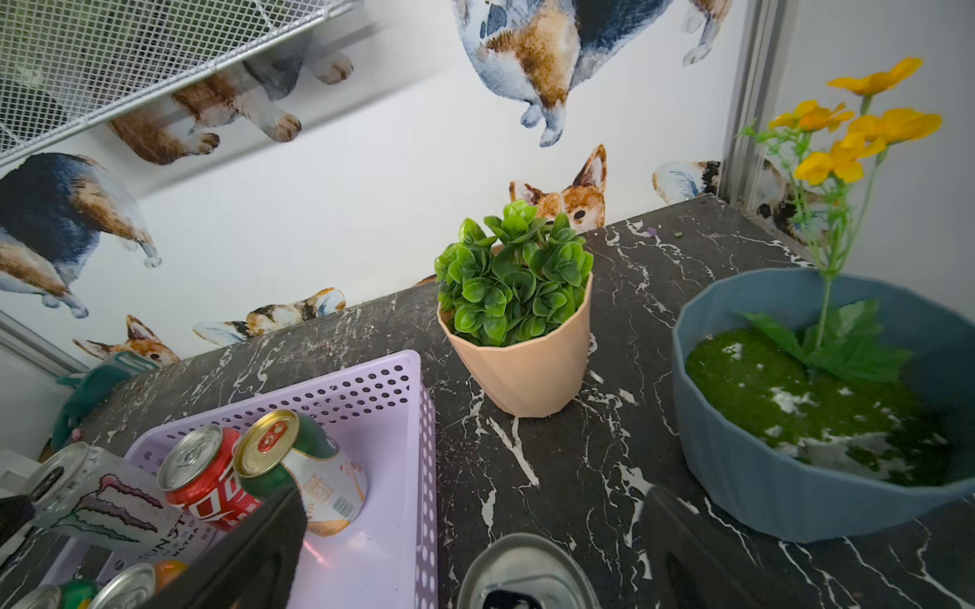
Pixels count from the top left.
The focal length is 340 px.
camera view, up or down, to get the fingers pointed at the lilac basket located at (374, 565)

down

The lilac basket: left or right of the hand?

left

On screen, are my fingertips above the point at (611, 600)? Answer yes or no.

yes

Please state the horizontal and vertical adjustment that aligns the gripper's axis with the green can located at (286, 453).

left by 146 mm, then down by 123 mm

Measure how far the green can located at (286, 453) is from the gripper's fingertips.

229 mm

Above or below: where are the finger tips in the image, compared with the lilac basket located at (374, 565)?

above

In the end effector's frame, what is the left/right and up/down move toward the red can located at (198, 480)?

left by 224 mm, then down by 152 mm

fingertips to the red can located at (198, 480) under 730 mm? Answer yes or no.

yes

